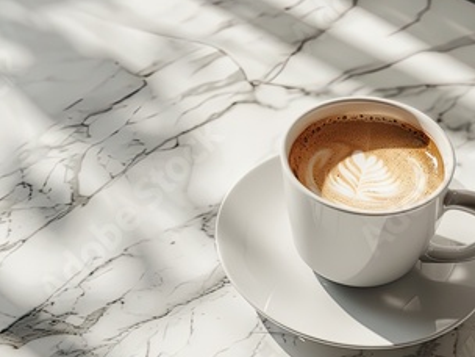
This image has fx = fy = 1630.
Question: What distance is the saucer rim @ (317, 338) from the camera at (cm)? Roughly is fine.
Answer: 80 centimeters.

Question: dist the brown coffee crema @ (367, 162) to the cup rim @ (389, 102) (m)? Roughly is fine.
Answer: 0.03 meters.

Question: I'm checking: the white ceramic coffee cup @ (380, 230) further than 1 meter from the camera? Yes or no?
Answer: No.

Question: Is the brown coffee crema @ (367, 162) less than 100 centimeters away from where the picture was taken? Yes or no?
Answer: Yes.

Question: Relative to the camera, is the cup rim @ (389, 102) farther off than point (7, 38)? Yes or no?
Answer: No.

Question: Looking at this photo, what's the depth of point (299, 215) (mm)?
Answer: 808 millimeters.

